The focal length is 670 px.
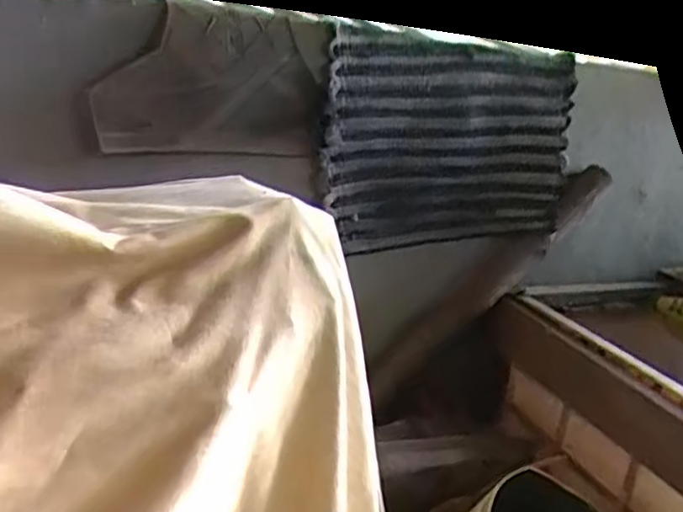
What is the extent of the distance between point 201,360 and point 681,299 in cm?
83.9

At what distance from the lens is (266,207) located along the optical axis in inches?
21.35

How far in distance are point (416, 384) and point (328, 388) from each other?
500 mm

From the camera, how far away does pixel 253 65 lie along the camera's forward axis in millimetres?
778

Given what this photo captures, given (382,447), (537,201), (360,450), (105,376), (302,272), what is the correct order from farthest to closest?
1. (537,201)
2. (382,447)
3. (360,450)
4. (302,272)
5. (105,376)

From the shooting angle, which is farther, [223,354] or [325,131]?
[325,131]

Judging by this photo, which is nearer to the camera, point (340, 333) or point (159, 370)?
point (159, 370)

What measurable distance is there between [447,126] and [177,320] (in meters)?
0.593

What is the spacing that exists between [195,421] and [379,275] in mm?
556

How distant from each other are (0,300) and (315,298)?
8.87 inches

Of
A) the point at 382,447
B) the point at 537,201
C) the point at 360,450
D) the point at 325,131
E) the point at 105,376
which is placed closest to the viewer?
the point at 105,376

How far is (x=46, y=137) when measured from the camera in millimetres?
730

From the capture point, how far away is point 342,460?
56.1 cm

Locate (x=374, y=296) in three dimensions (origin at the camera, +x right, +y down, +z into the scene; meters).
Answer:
(0.049, 0.059, 0.986)

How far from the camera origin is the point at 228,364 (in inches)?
18.57

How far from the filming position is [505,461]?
0.819 m

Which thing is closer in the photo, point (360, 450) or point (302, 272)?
point (302, 272)

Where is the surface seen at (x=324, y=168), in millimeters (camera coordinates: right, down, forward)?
(-23, -117, 884)

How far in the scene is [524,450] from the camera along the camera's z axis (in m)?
0.824

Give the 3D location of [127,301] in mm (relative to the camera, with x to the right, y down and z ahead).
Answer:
(-150, 32, 466)

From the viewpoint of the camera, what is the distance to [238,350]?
0.481 m

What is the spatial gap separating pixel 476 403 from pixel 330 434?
1.689ft

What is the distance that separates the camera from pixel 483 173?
985 mm
